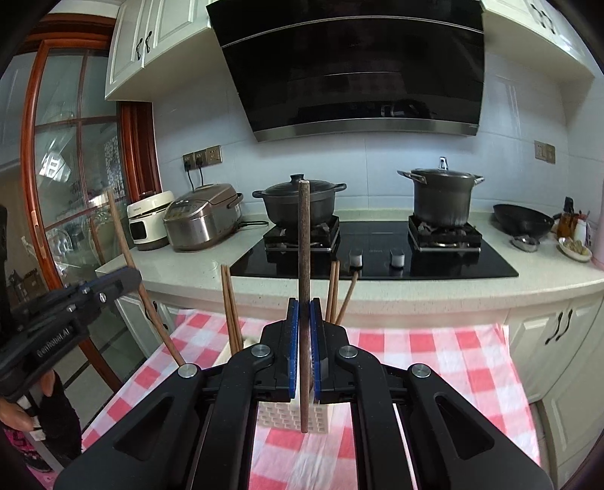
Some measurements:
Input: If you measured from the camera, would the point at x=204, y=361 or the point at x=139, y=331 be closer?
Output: I'd say the point at x=204, y=361.
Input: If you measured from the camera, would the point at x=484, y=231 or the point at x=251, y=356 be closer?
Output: I'd say the point at x=251, y=356.
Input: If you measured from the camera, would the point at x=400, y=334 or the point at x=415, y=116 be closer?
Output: I'd say the point at x=400, y=334.
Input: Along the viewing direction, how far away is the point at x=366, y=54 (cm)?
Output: The depth is 53.0 cm.
